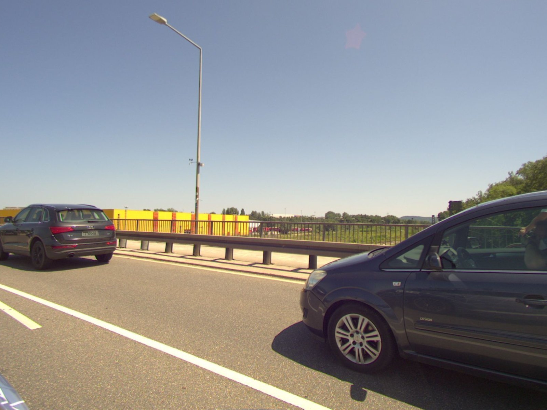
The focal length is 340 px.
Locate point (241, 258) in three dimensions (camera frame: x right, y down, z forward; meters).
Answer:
(-0.93, 1.51, 9.91)

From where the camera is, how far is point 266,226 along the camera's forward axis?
12.2 metres

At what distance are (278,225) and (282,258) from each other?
5.86 ft

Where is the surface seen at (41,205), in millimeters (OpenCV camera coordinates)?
(-6133, 18, 8788)

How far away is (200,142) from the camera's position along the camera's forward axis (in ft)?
48.2

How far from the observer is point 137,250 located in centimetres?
1189

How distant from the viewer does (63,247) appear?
7701 millimetres

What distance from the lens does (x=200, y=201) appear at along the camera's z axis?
14462mm

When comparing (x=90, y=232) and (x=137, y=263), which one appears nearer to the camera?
(x=90, y=232)

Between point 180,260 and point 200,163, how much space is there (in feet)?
20.2

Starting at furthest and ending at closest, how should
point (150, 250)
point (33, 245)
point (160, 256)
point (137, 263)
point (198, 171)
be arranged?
point (198, 171)
point (150, 250)
point (160, 256)
point (137, 263)
point (33, 245)

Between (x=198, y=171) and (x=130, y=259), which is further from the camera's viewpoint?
(x=198, y=171)

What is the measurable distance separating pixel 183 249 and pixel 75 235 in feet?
16.4

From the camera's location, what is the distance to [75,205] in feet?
28.6

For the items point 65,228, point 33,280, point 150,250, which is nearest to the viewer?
point 33,280

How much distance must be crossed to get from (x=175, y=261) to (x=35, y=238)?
11.3 ft

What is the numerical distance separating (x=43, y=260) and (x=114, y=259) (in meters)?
1.70

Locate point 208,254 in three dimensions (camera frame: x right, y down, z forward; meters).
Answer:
(-2.13, 1.54, 10.99)

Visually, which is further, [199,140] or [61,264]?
[199,140]

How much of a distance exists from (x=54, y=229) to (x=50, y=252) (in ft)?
1.81

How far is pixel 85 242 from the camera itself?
7894mm

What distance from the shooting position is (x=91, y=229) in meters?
7.81

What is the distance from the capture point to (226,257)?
9337 mm
